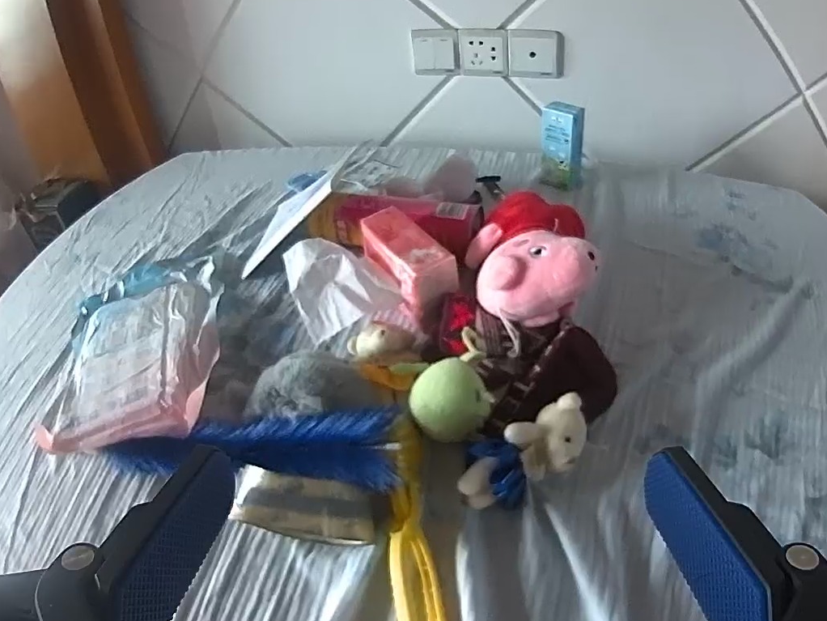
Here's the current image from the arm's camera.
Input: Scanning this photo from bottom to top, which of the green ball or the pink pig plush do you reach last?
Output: the pink pig plush
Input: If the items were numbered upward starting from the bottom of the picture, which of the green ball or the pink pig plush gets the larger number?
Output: the pink pig plush
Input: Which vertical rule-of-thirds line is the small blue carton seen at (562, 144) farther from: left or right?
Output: left
